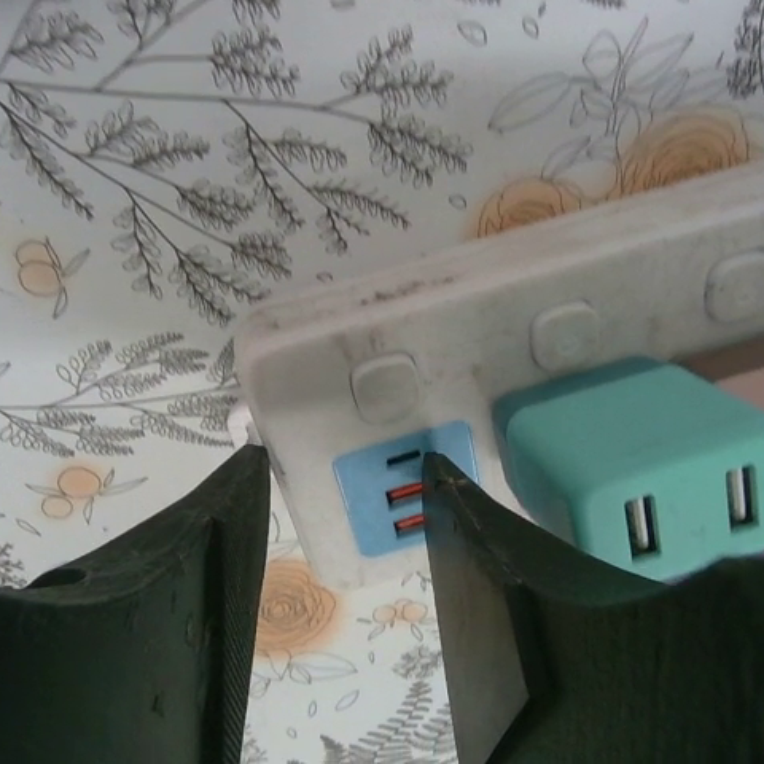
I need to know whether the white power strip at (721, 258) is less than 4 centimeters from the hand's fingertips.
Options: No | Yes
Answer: No
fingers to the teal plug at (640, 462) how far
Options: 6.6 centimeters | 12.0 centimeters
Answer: 6.6 centimeters
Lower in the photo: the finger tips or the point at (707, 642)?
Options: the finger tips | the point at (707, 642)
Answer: the point at (707, 642)
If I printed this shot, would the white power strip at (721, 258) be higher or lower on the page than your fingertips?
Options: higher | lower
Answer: higher
